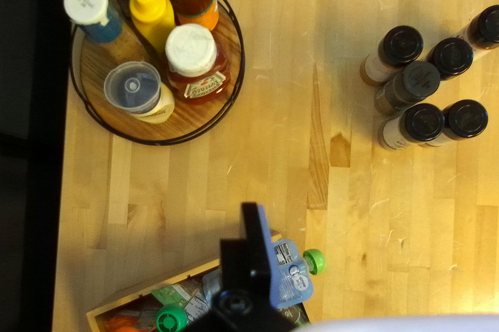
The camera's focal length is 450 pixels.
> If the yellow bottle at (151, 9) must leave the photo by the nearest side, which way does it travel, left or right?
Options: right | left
left
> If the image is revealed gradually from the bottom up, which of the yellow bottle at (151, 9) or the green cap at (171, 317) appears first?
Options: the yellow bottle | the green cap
the green cap
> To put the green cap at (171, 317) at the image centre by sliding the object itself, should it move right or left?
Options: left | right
right
